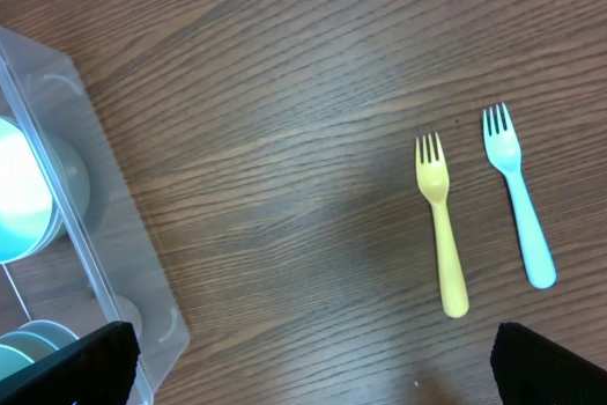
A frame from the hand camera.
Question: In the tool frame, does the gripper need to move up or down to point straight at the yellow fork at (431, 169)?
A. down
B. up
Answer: A.

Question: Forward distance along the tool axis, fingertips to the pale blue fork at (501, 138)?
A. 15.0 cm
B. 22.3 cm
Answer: B.

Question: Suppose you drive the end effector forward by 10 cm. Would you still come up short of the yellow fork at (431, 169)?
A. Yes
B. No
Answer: A.

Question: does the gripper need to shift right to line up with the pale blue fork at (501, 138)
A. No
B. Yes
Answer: B.

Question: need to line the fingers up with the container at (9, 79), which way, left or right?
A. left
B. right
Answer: A.

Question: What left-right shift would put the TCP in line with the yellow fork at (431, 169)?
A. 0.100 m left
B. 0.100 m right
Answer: B.

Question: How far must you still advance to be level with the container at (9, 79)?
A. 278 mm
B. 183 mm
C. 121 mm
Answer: B.

